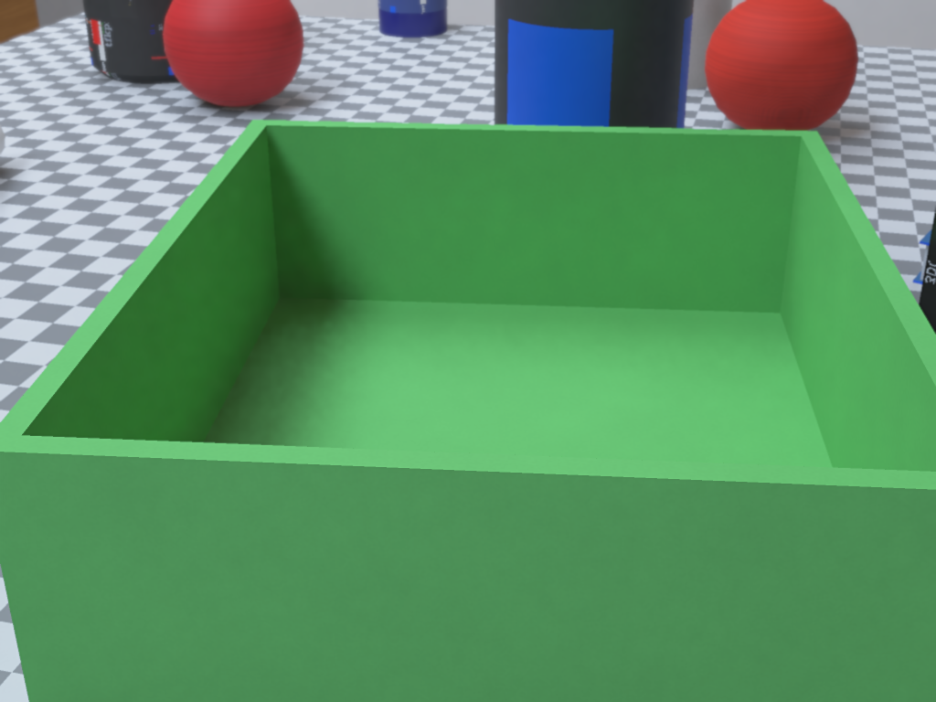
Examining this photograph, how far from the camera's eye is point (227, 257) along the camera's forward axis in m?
0.347

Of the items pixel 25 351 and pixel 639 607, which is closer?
pixel 639 607

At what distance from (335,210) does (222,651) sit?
0.645 feet

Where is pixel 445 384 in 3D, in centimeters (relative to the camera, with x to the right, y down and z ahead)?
(-0.6, 1.0, 35.8)

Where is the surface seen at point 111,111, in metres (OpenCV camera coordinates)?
(-0.179, -0.120, 0.625)

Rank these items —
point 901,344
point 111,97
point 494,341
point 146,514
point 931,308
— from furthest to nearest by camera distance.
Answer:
point 111,97, point 494,341, point 931,308, point 901,344, point 146,514

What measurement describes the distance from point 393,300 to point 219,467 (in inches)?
8.02

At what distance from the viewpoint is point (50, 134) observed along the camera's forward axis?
59.0 cm

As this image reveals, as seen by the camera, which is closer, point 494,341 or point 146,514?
point 146,514

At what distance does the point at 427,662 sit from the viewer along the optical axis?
0.741 feet

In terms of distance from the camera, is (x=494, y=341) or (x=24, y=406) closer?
(x=24, y=406)

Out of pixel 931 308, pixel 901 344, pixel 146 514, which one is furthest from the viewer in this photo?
pixel 931 308

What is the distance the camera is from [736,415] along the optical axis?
0.342 meters

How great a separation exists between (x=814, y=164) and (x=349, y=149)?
5.50 inches

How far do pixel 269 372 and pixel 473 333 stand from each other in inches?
2.56

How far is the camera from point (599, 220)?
39.2 cm

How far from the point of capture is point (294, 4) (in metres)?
1.089

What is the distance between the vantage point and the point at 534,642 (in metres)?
0.222

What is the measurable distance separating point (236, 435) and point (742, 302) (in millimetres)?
169

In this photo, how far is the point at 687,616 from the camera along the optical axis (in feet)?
0.711

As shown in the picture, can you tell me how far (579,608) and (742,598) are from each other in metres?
0.028

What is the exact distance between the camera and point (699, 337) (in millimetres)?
385

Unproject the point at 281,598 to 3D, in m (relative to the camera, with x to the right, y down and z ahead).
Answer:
(-0.033, 0.044, 0.222)
